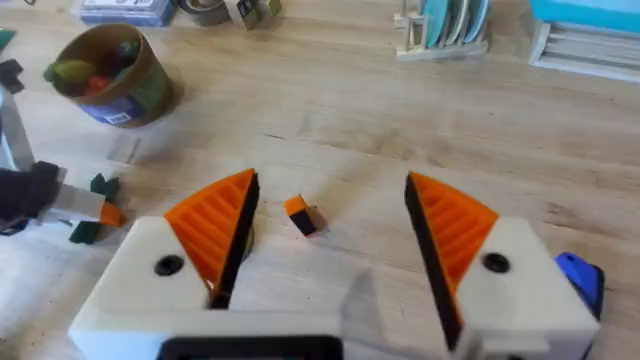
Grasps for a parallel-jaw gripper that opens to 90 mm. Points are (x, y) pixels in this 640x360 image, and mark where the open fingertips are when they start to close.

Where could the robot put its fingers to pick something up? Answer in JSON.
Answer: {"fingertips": [[282, 221], [318, 207]]}

